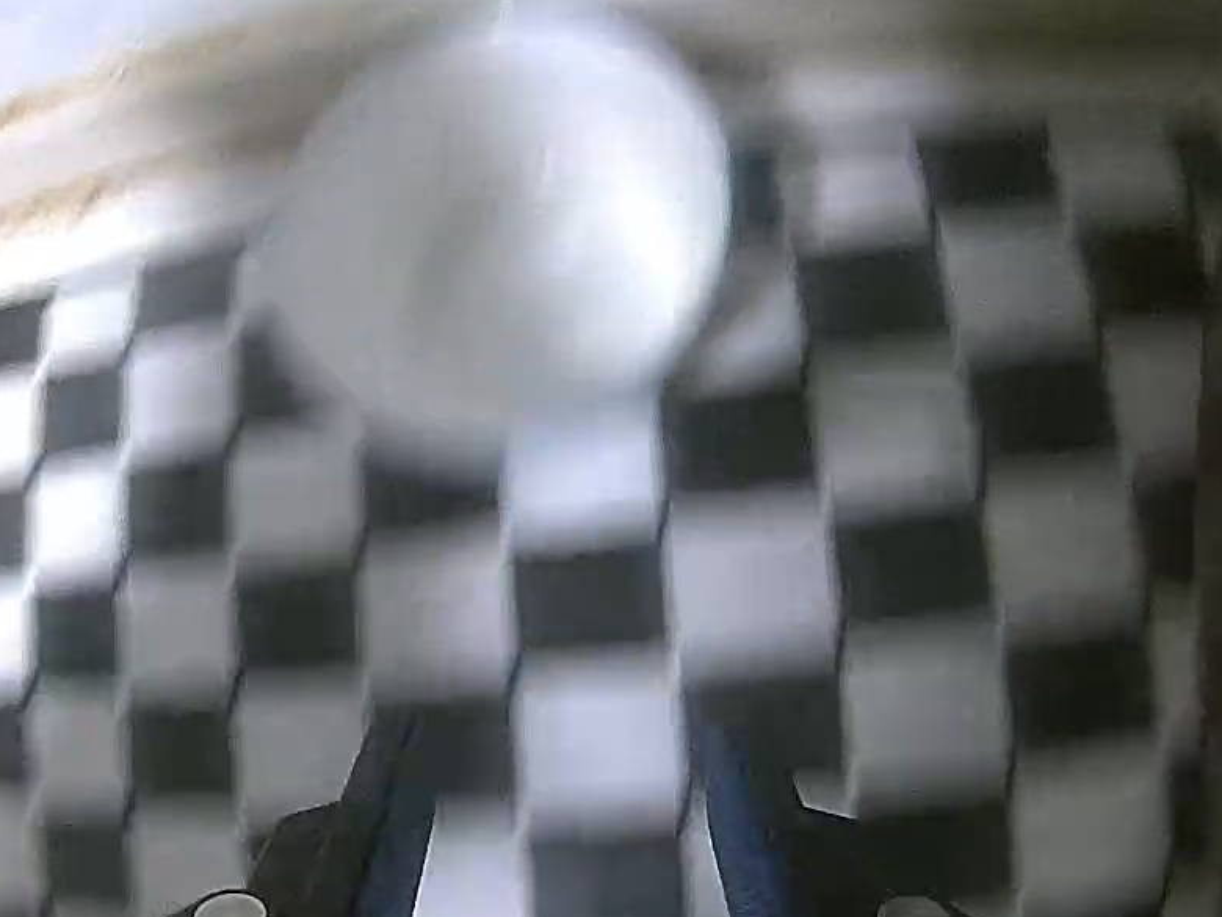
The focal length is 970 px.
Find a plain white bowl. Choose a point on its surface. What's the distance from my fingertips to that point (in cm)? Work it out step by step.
Where the fingertips would meet: pixel (589, 749), depth ≈ 12.9 cm
Plain white bowl: pixel (516, 168), depth ≈ 22.9 cm
Ahead = object depth - fingertip depth = 22.9 - 12.9 = 10.0 cm
Right of the fingertips ≈ -1.7 cm
Down from the fingertips ≈ -11.4 cm
Distance = √(ahead² + right² + down²) = √(10.0² + (-1.7)² + (-11.4)²) = 15.3 cm
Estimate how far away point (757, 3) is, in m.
0.267
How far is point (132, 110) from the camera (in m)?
0.295
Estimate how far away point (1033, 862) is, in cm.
22.3
